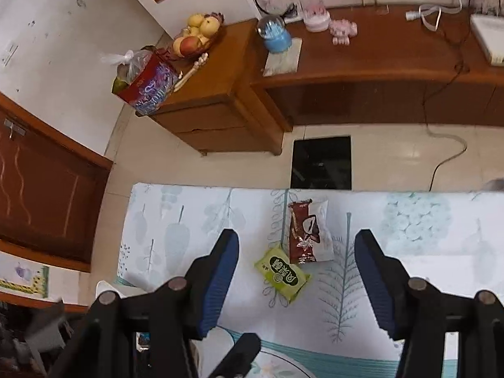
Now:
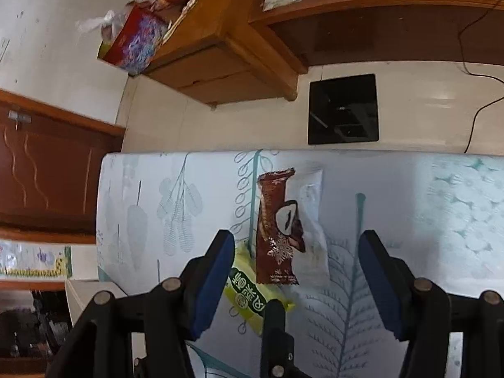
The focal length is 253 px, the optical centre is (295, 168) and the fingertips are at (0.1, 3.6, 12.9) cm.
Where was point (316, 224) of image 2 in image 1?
[325, 227]
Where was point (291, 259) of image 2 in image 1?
[312, 247]
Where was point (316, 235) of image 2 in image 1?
[326, 233]
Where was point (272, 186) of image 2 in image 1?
[299, 208]
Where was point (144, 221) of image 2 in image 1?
[185, 235]
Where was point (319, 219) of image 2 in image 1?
[327, 225]
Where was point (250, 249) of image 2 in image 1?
[282, 246]
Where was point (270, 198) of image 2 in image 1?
[298, 214]
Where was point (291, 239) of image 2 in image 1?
[312, 236]
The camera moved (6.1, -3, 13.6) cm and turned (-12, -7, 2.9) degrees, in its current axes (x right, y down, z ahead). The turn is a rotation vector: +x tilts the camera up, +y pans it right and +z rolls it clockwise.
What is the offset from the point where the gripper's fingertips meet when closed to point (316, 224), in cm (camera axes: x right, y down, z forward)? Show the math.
Match in image 1: (325, 227)
Lens distortion: small
Without the rotation = (325, 227) rotated by (12, 7, -2.9) degrees = (357, 171)
Disparity in y = 171 − 224 = -53 px
Pixels from centre = 171 − 168 = 3 px
Depth = (focal length × move down − pixels from centre × move ahead) ÷ disparity = (253 × (-3) − 3 × 13.6) ÷ (-53) = (-759 − 40.8) ÷ (-53) = -799.8 ÷ (-53) = 15.1 cm
Right of the camera = (x − centre x) × depth ÷ focal length = (316 − 295) × 15.1 ÷ 253 = 1.3 cm
Down from the camera = (y − centre y) × depth ÷ focal length = (224 − 168) × 15.1 ÷ 253 = 3.3 cm
From the fingertips = (right, down, depth) − fingertips = (1.3, 3.3, 15.1) − (0.1, 3.6, 12.9) = (1.2, -0.3, 2.2) cm
Between the fingers? no
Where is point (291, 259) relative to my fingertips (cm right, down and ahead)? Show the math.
Match in image 1: (312, 247)
Lens distortion: small
Without the rotation = (312, 247) rotated by (12, 7, -2.9) degrees = (345, 191)
Disparity in y = 191 − 259 = -68 px
Pixels from centre = 191 − 168 = 23 px
Depth = (focal length × move down − pixels from centre × move ahead) ÷ disparity = (253 × (-3) − 23 × 13.6) ÷ (-68) = (-759 − 312.8) ÷ (-68) = -1071.8 ÷ (-68) = 15.8 cm
Right of the camera ≈ -0.3 cm
Down from the camera ≈ 6.0 cm
From the fingertips = (right, down, depth) − fingertips = (-0.3, 6.0, 15.8) − (0.1, 3.6, 12.9) = (-0.4, 2.4, 2.9) cm
Between the fingers? no
